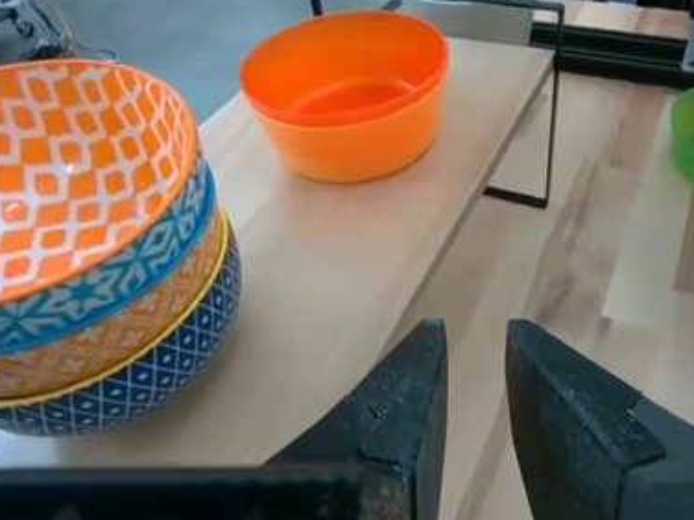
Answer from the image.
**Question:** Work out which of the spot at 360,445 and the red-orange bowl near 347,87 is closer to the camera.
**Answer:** the spot at 360,445

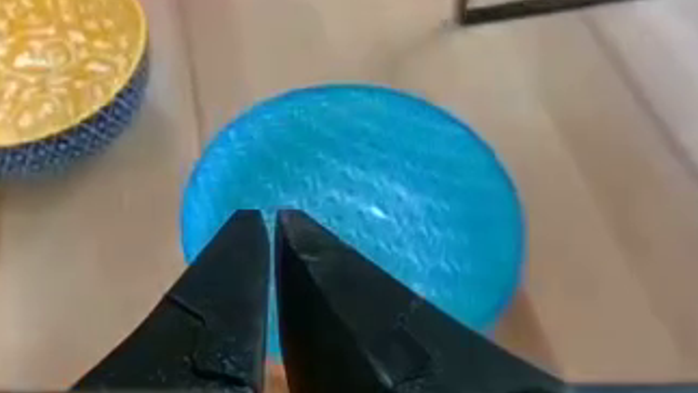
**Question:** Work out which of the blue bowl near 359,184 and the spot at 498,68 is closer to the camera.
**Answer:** the blue bowl near 359,184

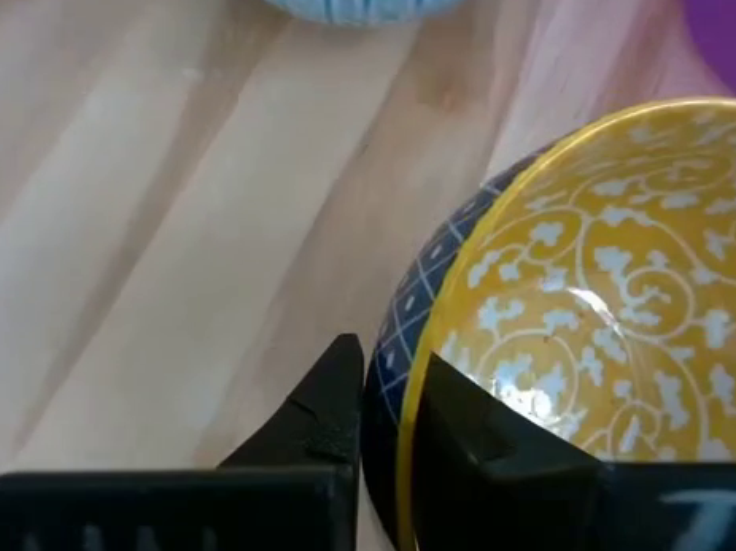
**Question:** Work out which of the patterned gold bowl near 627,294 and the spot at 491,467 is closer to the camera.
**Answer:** the spot at 491,467

